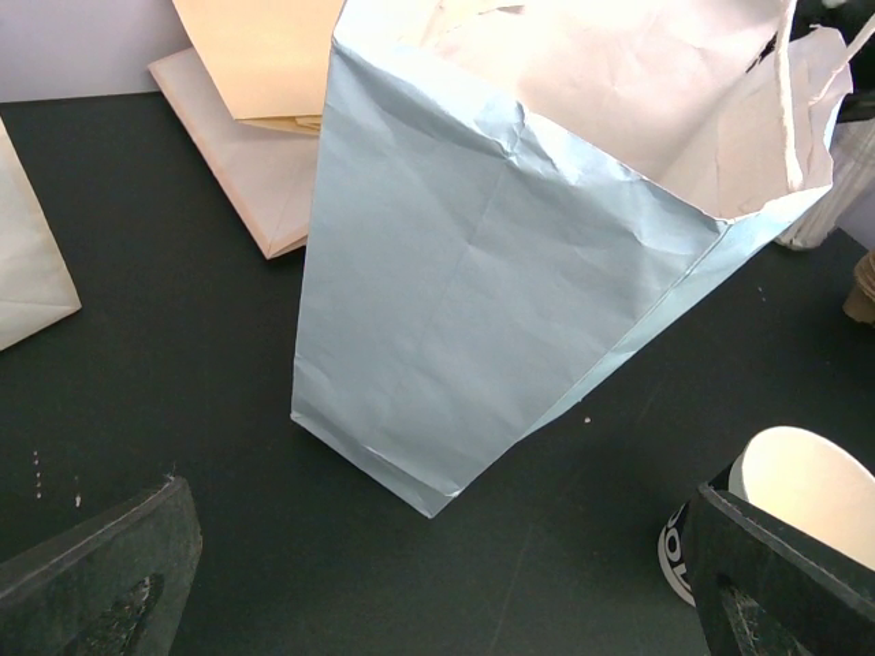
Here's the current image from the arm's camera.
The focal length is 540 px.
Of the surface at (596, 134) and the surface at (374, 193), the surface at (374, 193) is higher.
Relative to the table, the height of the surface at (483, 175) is 245mm.
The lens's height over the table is 330mm.
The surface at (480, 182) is 242mm above the table.
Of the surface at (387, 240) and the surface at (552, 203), the surface at (552, 203) is higher.
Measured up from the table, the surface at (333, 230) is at 194mm.
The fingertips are 237mm off the table.
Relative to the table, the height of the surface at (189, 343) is 0mm.
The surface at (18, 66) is 17mm above the table.
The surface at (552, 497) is 0mm above the table.
